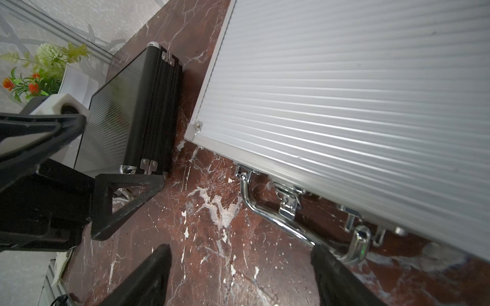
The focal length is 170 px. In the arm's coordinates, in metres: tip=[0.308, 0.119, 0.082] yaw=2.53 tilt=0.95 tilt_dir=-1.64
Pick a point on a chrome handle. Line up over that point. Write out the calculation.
Chrome handle: pixel (356, 253)
Going straight down, the gripper lands at: (289, 237)
Offset right in the picture ≈ 0.050 m
Offset up in the picture ≈ -0.004 m
Picture right, in the arm's axes = (cos(yaw), sin(yaw)) = (cos(2.53), sin(2.53)) = (-0.819, 0.574)
Picture up, in the arm's axes = (-sin(yaw), cos(yaw)) = (-0.574, -0.819)
Move = offset right · picture right + offset up · picture up = 0.050 · (-0.819, 0.574) + (-0.004) · (-0.574, -0.819) = (-0.039, 0.032) m
Goal = tip + move = (0.308, 0.119) + (-0.039, 0.032) = (0.269, 0.151) m
Distance to move = √((-0.039)² + 0.032²) = 0.050 m
Already lined up (within 0.02 m)? 0.050 ≥ 0.02, so no
